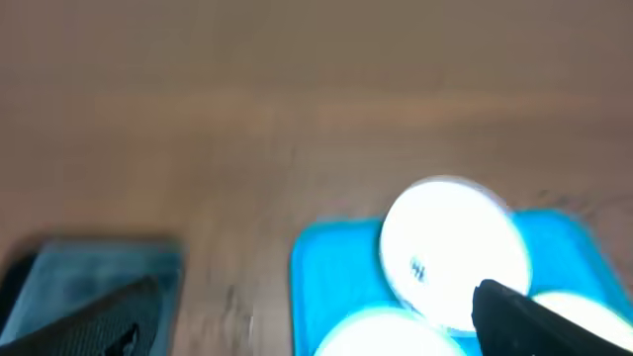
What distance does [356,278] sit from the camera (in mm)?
399

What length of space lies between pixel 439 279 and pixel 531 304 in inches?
13.97

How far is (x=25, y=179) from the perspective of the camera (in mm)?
443

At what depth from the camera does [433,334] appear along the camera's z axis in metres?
0.363

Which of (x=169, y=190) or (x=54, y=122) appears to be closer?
(x=169, y=190)

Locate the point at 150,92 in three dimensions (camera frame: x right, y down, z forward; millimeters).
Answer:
(-287, -150, 552)

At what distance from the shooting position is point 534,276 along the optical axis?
0.420 metres

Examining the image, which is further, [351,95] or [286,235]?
[351,95]

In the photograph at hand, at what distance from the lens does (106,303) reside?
0.072 m

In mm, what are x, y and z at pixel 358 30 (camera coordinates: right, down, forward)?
(64, -233, 499)

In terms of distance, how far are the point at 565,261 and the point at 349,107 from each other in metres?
0.393

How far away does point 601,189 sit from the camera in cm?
51.1

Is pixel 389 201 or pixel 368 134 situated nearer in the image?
pixel 389 201

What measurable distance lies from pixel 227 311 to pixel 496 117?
21.58 inches

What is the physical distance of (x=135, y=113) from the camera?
1.720 feet

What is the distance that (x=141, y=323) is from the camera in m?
0.084

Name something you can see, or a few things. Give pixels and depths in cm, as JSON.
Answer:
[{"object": "tray", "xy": [336, 267], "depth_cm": 40.5}]

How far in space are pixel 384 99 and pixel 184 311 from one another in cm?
45.9
